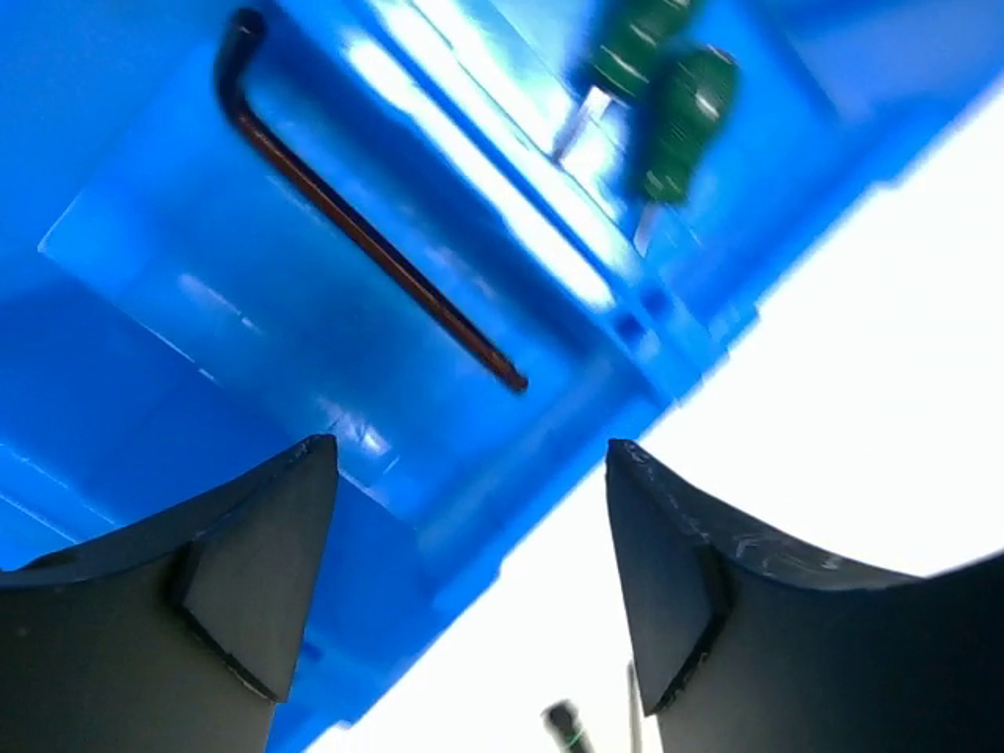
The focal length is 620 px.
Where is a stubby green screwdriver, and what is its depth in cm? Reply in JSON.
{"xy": [625, 55], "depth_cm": 23.2}
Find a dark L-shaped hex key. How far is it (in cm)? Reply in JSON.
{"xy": [245, 32], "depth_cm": 22.7}
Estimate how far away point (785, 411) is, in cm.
32.5
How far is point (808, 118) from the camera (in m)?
0.275
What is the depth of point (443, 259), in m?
0.268
